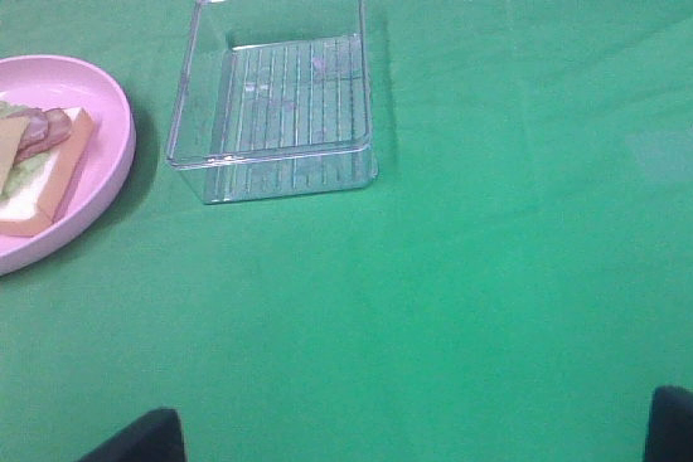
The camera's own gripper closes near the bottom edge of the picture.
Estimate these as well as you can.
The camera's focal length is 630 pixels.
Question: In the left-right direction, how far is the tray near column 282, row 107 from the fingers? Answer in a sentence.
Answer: The side offset from the fingertips to the tray near column 282, row 107 works out to 8.4 cm to the left.

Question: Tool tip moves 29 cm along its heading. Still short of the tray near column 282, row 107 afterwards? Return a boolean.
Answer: true

